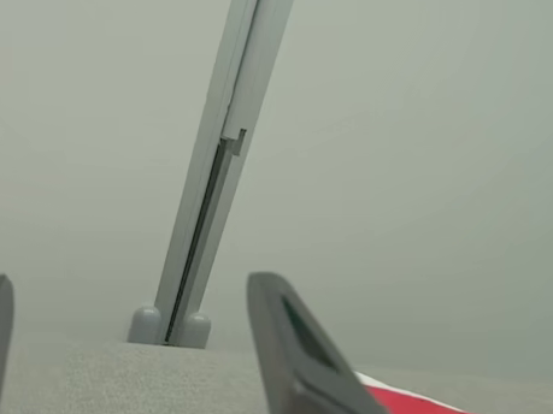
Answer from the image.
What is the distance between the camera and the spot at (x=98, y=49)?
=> 64.8 centimetres
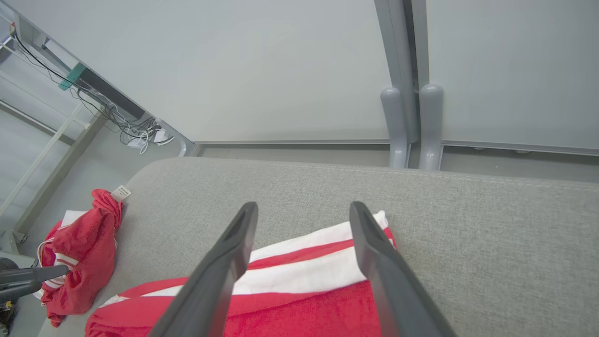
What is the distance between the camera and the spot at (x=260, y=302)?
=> 18.7 centimetres
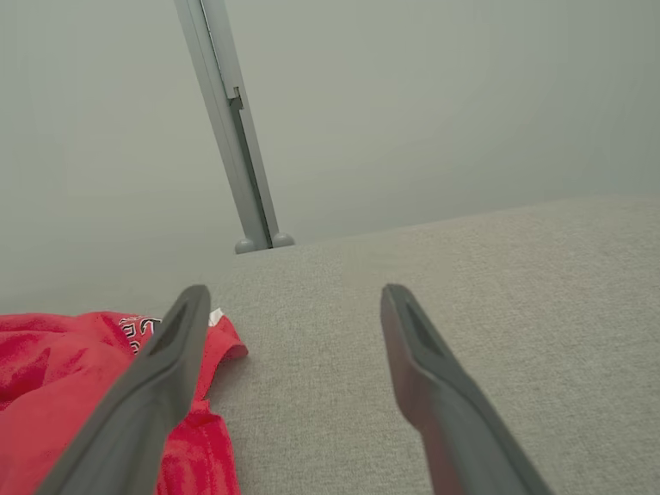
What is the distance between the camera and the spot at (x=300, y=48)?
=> 64.0 centimetres
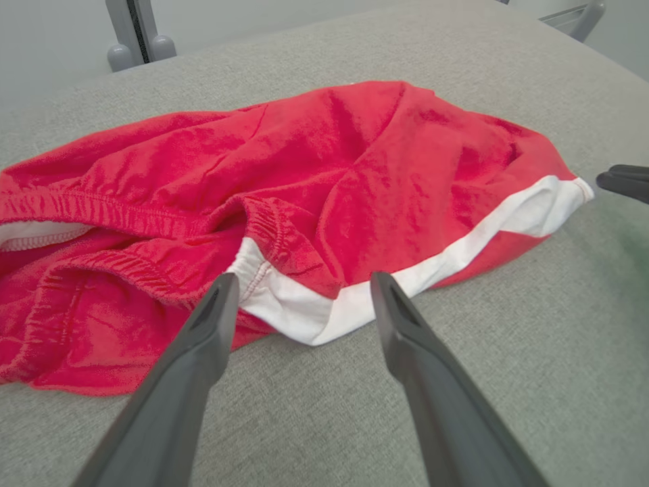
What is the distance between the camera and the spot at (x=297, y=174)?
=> 18.5 centimetres
